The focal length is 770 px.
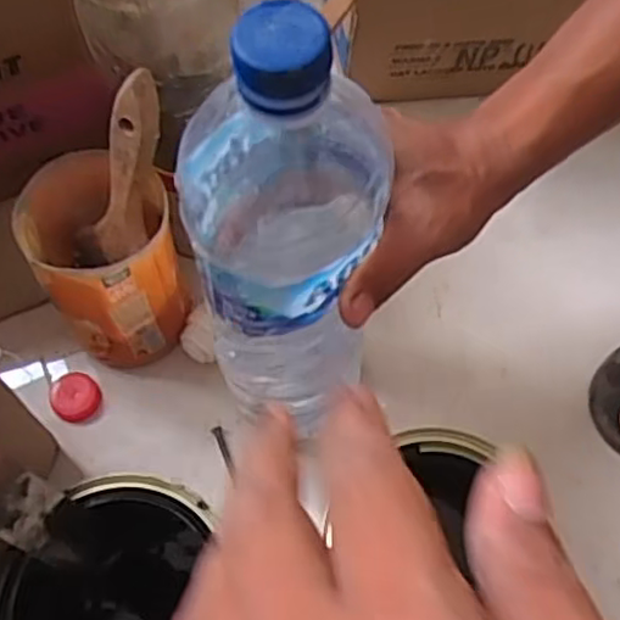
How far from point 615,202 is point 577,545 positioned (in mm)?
272

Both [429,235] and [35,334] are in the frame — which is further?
[35,334]

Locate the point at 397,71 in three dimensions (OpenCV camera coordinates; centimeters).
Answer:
(6.9, -18.7, 59.2)

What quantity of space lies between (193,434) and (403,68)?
31.6 cm

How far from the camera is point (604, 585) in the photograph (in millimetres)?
467

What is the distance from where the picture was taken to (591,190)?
60.2 cm

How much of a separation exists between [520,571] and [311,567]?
0.144 feet

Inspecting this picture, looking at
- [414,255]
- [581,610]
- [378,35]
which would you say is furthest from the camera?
[378,35]

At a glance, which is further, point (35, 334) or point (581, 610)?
point (35, 334)

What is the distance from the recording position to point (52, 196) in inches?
17.87

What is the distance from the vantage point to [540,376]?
1.773 feet

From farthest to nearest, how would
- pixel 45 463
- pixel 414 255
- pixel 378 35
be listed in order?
pixel 378 35 > pixel 45 463 > pixel 414 255

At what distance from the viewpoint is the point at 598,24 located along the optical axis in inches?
14.47

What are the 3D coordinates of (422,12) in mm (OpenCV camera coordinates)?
(80, -213, 538)

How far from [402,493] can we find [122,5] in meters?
0.285

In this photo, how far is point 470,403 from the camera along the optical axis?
1.720 feet

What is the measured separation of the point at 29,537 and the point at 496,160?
0.270m

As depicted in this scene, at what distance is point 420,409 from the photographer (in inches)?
20.26

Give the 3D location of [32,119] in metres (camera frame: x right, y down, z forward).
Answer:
(-0.181, -0.125, 0.505)

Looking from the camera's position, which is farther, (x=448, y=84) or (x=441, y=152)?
(x=448, y=84)

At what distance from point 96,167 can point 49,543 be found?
8.19 inches

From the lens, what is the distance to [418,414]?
20.17 inches

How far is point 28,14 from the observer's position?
43.2cm
